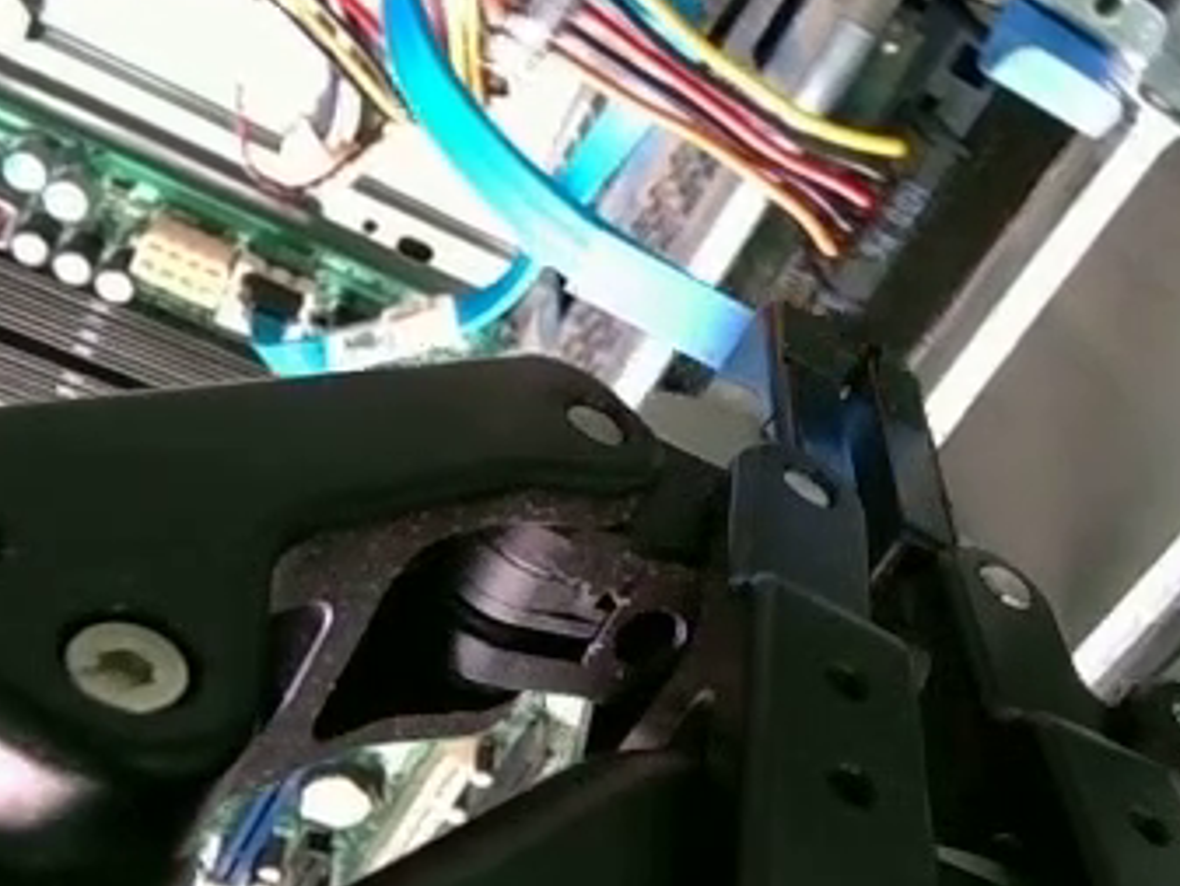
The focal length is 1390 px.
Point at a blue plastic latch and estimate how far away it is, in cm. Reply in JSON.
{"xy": [1052, 64], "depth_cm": 16.0}
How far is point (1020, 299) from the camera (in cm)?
18.7
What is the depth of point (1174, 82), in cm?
17.5
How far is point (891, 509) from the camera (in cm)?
13.3
